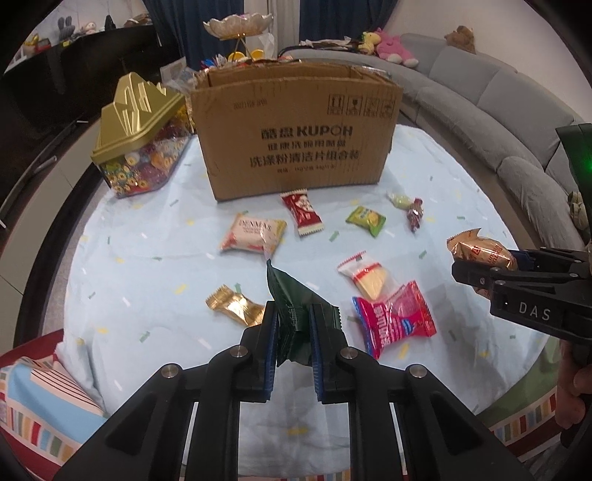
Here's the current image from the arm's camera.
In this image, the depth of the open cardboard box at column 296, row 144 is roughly 9.2 inches.
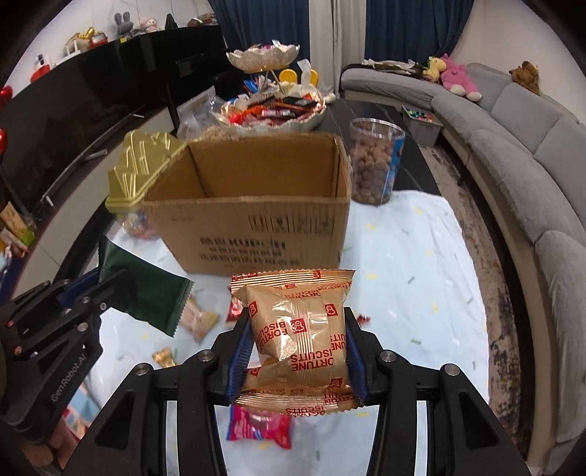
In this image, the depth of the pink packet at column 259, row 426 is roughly 7.2 inches.
